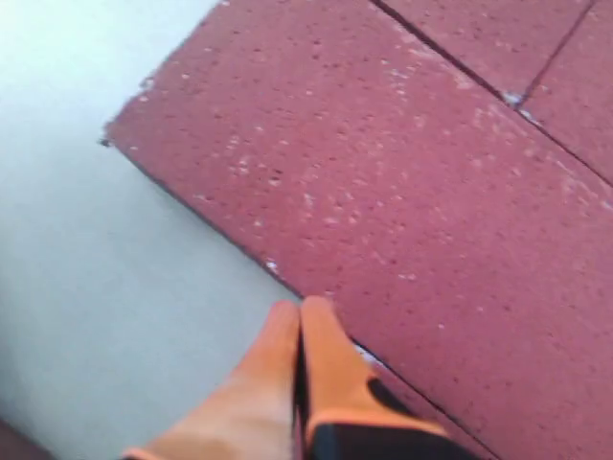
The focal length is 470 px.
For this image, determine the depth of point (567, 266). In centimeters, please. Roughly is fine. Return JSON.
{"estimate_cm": 19}
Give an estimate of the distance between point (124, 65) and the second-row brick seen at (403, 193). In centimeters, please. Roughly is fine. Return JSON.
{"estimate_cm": 16}
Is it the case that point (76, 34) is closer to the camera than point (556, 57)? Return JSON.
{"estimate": false}
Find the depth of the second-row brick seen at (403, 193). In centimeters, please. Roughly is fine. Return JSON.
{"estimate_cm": 19}
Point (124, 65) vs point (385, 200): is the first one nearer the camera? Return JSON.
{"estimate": false}
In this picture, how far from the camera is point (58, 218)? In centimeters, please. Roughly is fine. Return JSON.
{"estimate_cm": 23}
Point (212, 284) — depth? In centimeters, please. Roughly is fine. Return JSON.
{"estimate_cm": 23}
